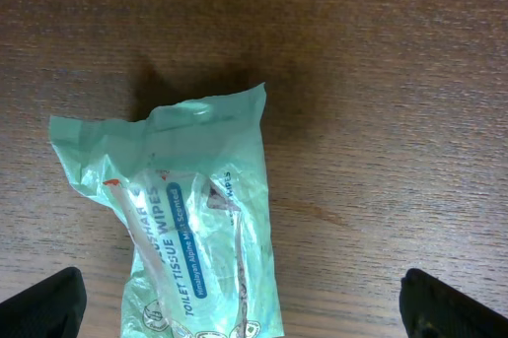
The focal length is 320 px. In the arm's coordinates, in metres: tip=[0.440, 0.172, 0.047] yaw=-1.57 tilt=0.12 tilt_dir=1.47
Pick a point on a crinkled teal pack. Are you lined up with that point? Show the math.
Crinkled teal pack: pixel (169, 167)
Going straight down, the gripper lands at: (241, 259)
Error right in the picture ~ -0.022 m
Error up in the picture ~ 0.032 m
Picture right, in the arm's axes = (cos(yaw), sin(yaw)) = (cos(-1.57), sin(-1.57)) = (0.001, -1.000)
Picture up, in the arm's axes = (-sin(yaw), cos(yaw)) = (1.000, 0.001)
Move = error right * picture right + error up * picture up = -0.022 * (0.001, -1.000) + 0.032 * (1.000, 0.001) = (0.032, 0.022) m
Goal = tip + move = (0.440, 0.172) + (0.032, 0.022) = (0.472, 0.194) m
Length of the move = sqrt(0.032**2 + 0.022**2) = 0.039 m
Lined up (within 0.02 m)? 0.039 >= 0.02, so no
